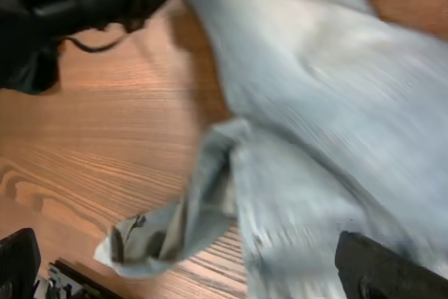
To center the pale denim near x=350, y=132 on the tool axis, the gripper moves 0.149 m right and 0.054 m down.
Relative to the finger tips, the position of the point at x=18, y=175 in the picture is higher.
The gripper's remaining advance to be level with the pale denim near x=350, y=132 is 0.200 m.
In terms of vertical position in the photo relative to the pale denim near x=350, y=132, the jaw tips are further down.
